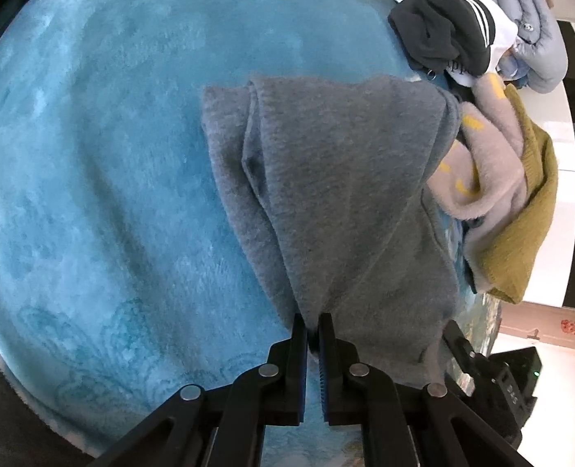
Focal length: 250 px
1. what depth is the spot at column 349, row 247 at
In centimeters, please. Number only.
12.4
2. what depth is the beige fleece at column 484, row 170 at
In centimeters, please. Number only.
21.6
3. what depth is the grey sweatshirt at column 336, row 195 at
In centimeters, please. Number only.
11.7
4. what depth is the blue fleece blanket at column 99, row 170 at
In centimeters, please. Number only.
7.9
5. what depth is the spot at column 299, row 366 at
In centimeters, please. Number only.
8.0
